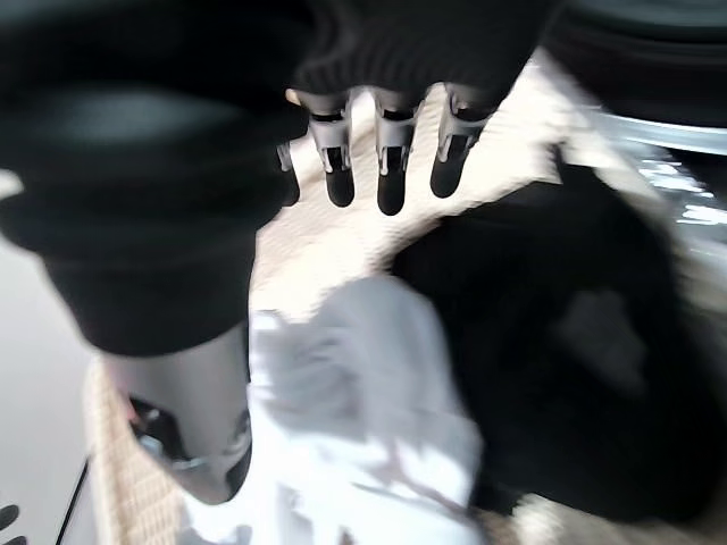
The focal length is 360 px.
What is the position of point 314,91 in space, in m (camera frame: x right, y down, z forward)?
(-0.007, -0.041, 0.075)

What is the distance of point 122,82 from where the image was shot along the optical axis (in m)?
0.044

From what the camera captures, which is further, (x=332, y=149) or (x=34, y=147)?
(x=332, y=149)

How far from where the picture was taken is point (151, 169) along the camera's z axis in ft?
0.162

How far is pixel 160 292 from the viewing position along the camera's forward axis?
0.202ft

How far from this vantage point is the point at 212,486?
0.091 metres

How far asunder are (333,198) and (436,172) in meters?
0.047

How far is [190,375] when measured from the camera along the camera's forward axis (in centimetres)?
7.3

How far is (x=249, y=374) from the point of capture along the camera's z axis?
0.093 meters

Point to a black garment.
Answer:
(568,363)

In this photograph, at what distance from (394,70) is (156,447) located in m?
0.094

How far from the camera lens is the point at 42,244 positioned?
0.051 metres

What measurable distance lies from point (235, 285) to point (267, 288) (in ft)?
0.874

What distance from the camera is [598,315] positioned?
0.206 meters

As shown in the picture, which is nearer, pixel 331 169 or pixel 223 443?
pixel 223 443

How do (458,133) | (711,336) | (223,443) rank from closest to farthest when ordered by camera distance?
1. (223,443)
2. (458,133)
3. (711,336)

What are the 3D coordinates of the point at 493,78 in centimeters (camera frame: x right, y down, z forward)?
(3.1, -4.4, 7.5)

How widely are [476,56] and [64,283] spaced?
8.2cm
